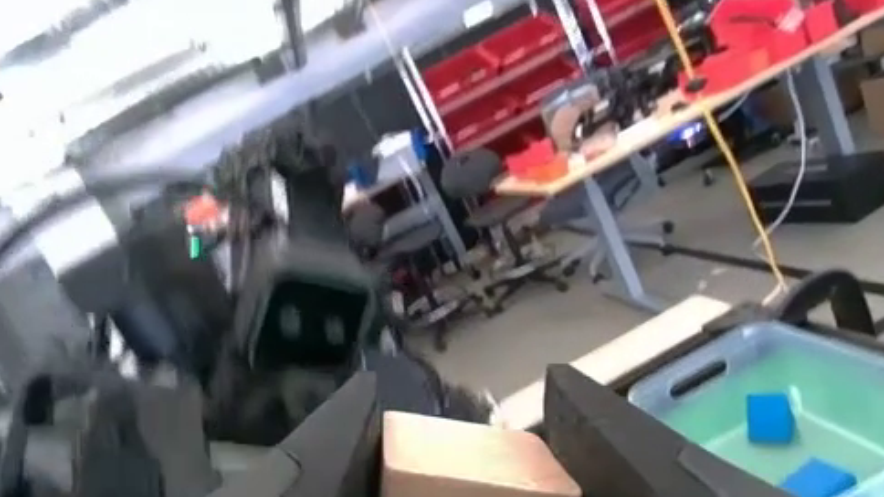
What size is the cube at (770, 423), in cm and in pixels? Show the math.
Actual size ≈ 4.2 cm
Edge pixels: (770, 393), (770, 444)
Apparent size = 444 - 393 = 51 px
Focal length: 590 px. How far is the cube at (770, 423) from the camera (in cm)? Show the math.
Distance = focal length * actual size / apparent size = 590 * 4.2 / 51 = 48.6 cm
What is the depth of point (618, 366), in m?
0.689
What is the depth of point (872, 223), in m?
2.317
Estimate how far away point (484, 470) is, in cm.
9.3
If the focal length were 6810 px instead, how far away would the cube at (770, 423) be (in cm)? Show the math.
Distance = focal length * actual size / apparent size = 6810 * 4.2 / 51 = 560.8 cm
